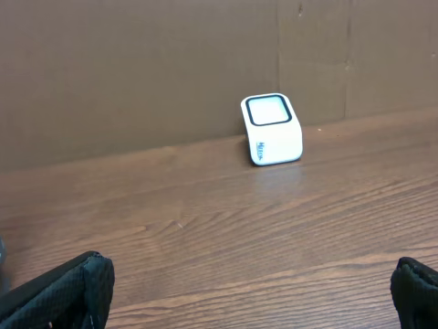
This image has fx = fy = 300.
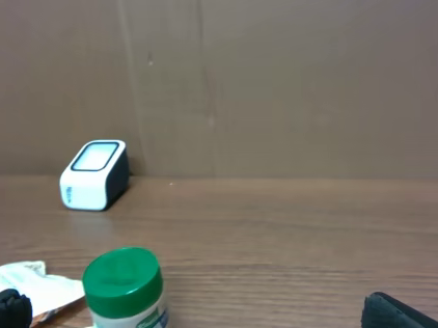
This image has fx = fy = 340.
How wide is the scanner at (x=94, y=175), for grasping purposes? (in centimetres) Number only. 11.8
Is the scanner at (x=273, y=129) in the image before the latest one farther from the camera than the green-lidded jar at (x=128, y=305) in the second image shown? Yes.
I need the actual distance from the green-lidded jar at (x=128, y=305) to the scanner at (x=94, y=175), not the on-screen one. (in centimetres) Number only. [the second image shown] 33.7
